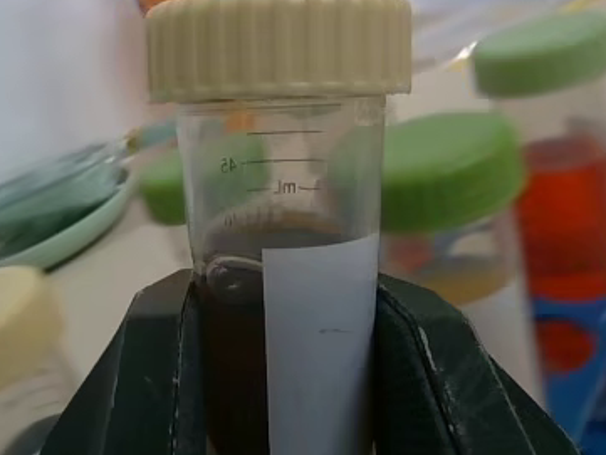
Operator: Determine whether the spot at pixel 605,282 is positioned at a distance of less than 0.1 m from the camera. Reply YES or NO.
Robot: NO.
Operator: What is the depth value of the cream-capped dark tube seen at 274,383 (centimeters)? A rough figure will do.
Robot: Roughly 8 cm.
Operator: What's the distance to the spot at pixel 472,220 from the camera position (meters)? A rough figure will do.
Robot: Roughly 0.12 m.
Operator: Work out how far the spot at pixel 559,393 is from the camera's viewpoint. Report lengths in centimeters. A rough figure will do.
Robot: Roughly 16 cm.
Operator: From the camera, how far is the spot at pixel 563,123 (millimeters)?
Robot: Roughly 174 mm.
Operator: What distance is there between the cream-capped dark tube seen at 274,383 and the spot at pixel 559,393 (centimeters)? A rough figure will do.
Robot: Roughly 11 cm.
